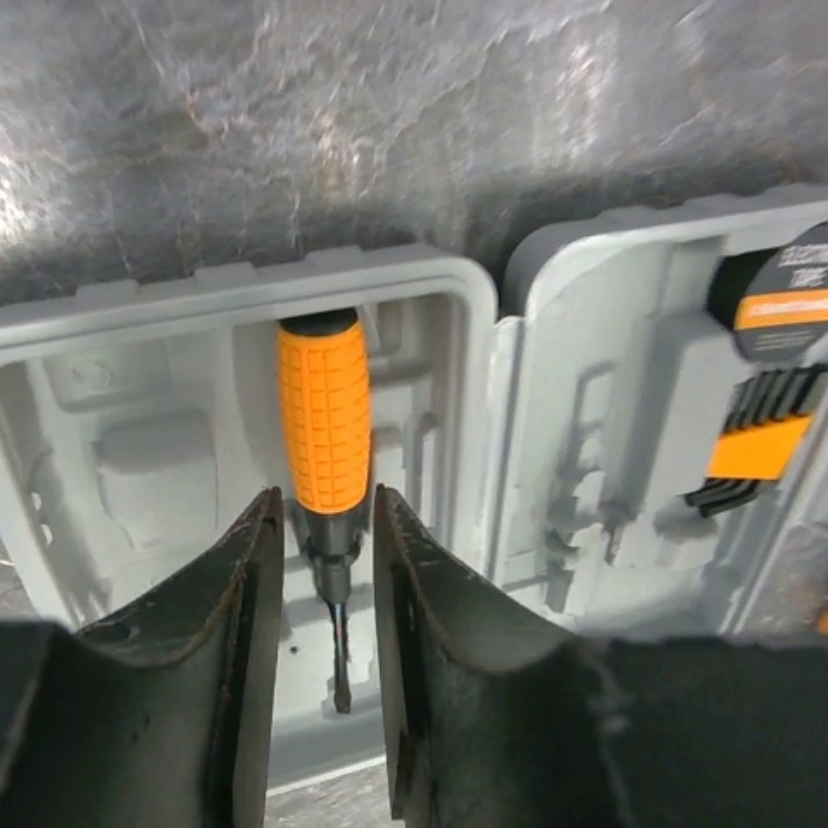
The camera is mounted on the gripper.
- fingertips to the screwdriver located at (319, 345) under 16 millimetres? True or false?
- false
